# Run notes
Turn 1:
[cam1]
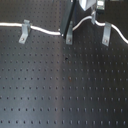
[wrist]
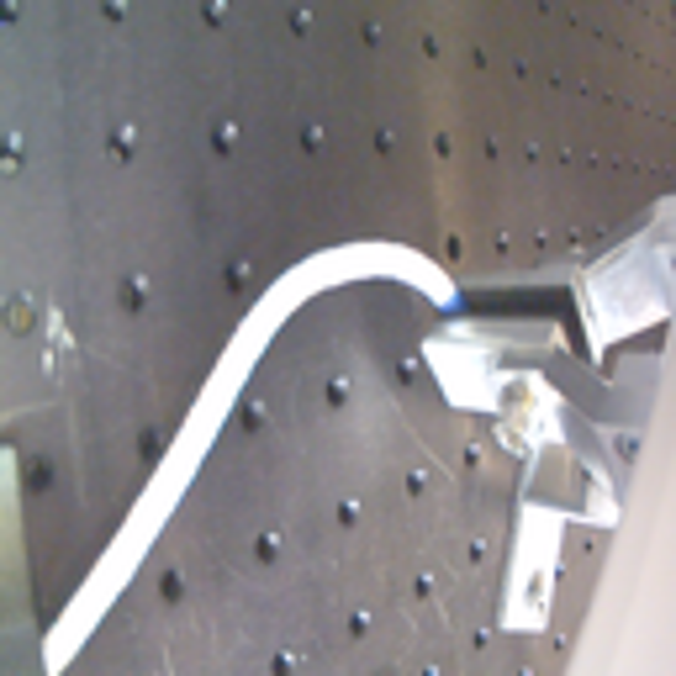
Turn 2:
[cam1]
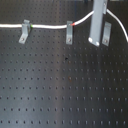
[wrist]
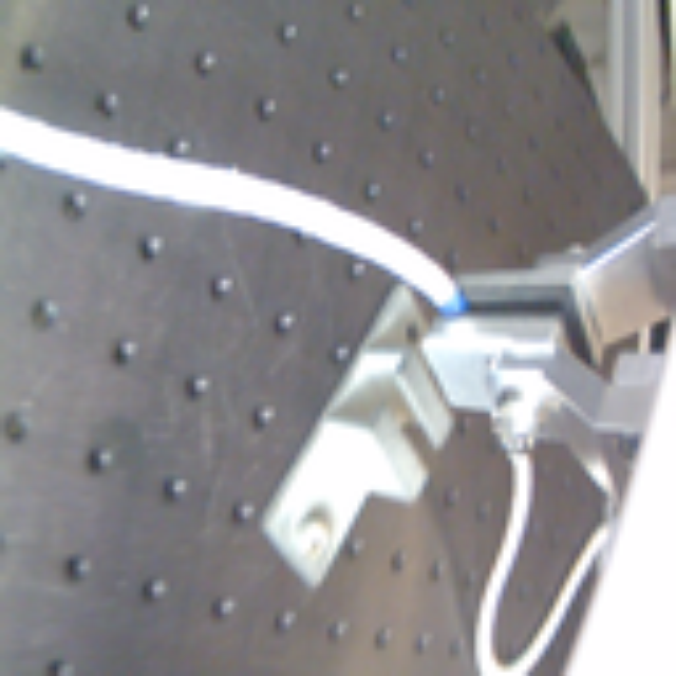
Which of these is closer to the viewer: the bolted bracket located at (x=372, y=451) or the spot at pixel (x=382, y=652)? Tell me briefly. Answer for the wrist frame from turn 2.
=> The bolted bracket located at (x=372, y=451) is in front.
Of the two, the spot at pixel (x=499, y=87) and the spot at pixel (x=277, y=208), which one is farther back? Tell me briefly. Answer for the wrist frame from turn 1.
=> The spot at pixel (x=499, y=87).
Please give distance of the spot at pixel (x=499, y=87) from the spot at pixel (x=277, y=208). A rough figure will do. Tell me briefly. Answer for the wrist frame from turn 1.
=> Around 10 cm.
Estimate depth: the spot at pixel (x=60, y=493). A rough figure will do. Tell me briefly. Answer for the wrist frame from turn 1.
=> The camera is 10 cm from the spot at pixel (x=60, y=493).
